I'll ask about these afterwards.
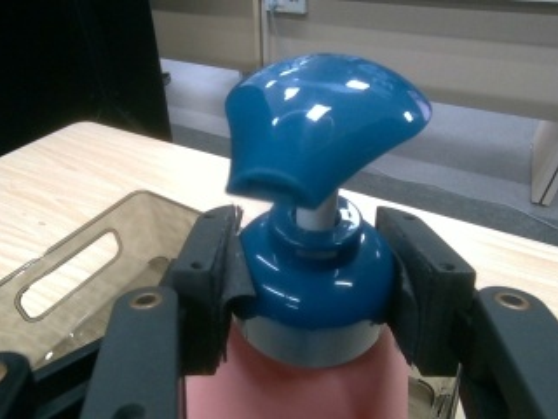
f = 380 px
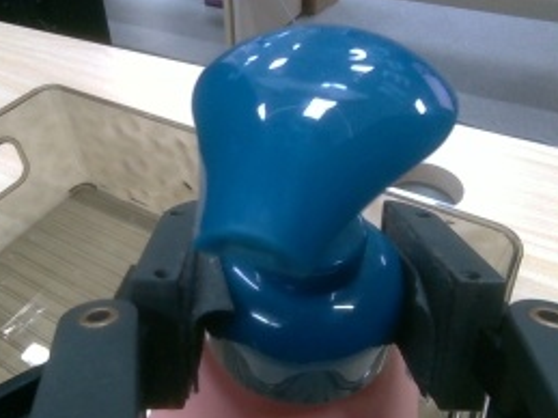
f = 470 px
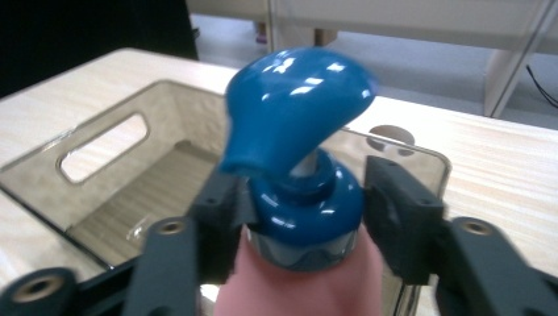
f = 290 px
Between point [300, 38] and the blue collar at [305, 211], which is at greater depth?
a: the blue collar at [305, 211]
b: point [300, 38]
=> b
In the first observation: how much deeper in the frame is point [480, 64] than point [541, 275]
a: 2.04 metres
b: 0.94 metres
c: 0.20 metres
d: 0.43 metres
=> b
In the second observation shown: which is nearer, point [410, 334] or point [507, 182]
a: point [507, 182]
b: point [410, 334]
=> b
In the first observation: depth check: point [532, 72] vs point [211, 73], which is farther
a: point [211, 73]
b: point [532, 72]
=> a
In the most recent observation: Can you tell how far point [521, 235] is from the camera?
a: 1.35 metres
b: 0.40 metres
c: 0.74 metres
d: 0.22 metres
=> d
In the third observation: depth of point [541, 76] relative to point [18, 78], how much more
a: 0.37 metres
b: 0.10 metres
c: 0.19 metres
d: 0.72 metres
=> d
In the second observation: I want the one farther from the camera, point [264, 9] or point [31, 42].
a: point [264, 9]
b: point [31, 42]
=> a
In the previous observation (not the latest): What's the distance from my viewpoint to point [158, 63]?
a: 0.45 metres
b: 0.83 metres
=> a
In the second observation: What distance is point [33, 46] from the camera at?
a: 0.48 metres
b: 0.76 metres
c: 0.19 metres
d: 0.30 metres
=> a
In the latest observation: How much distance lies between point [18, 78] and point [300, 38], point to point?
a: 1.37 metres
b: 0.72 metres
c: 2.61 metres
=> a
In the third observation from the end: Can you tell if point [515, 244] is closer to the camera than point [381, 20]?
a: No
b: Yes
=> b
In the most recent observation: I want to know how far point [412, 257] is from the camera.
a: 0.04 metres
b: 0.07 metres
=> b
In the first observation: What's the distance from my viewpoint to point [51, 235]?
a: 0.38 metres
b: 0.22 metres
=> a
